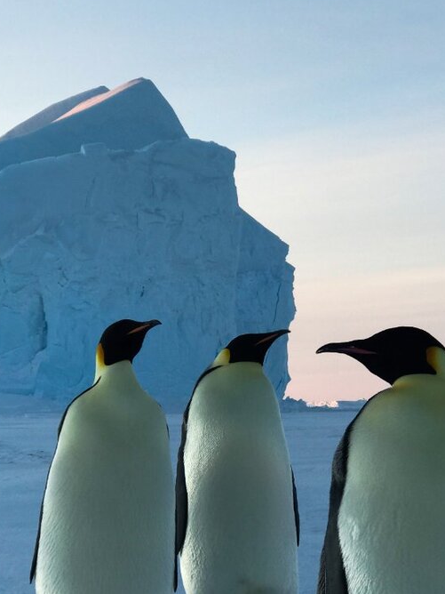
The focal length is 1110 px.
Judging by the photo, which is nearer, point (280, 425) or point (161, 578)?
point (161, 578)

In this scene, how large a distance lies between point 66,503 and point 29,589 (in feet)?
5.24

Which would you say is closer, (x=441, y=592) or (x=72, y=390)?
(x=441, y=592)

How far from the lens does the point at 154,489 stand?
11.6 ft

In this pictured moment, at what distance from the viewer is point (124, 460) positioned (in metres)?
3.50

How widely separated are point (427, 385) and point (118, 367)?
1606 mm

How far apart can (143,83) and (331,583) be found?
26693 millimetres

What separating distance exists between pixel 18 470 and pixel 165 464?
7.44 meters

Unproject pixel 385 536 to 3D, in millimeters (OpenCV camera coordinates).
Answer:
(324, 475, 2158)

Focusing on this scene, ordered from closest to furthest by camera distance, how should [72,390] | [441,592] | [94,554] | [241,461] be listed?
1. [441,592]
2. [94,554]
3. [241,461]
4. [72,390]

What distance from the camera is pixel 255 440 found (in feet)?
13.5

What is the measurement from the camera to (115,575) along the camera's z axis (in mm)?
3444

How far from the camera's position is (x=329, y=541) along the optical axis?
90.5 inches

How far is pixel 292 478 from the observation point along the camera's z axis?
4213mm

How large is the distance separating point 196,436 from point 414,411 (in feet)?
6.78

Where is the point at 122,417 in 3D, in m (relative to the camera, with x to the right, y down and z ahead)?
(-0.32, 0.39, 3.55)

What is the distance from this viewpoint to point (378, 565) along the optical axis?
2.16 metres

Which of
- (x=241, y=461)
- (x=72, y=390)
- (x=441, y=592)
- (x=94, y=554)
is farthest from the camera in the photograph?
(x=72, y=390)

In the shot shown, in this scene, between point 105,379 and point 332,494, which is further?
point 105,379

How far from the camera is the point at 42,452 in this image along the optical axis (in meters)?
12.4

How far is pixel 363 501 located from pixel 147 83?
26.8 m

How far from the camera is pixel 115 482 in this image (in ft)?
11.4

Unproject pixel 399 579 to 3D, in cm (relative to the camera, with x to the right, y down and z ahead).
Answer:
(35, 56, 214)
